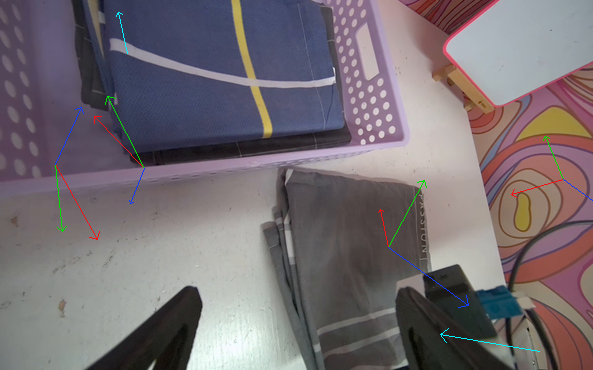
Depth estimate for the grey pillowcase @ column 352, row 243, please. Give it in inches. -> 10.9
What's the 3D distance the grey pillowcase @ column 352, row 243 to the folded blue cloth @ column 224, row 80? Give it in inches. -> 9.2
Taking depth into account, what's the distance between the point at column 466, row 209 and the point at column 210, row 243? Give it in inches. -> 21.3
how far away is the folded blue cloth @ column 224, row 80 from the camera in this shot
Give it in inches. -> 7.2
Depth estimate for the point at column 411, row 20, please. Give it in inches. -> 19.4
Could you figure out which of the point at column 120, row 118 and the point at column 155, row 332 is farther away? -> point at column 120, row 118
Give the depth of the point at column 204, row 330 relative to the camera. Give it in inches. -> 7.1
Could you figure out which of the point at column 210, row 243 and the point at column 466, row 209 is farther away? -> point at column 466, row 209
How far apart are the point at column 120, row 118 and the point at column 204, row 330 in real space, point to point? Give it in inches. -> 6.7
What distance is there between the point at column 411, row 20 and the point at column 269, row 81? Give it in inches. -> 19.3
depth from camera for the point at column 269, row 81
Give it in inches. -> 8.2
